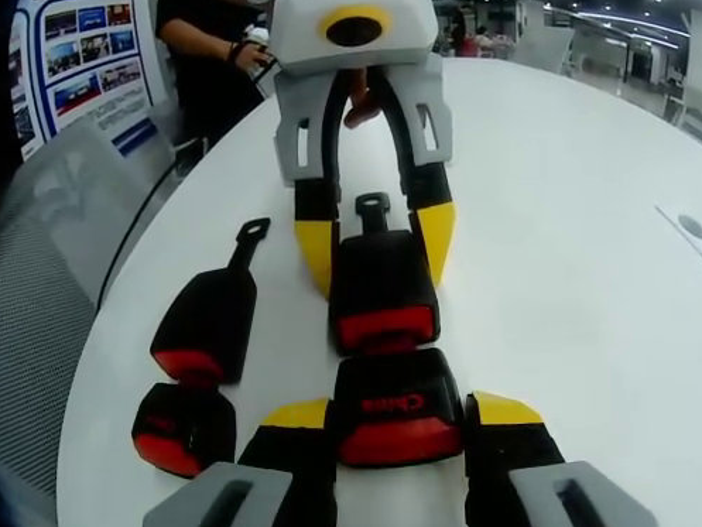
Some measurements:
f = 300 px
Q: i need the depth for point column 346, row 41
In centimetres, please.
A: 10.2 cm from the camera.
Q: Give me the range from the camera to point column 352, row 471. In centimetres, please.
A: I'd say 10.2 cm.
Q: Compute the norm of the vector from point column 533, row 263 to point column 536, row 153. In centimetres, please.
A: Just about 21.0 cm.
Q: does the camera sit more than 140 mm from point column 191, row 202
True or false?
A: True
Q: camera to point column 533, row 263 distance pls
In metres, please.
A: I'd estimate 0.166 m.
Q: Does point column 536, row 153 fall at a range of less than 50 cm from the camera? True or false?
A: True
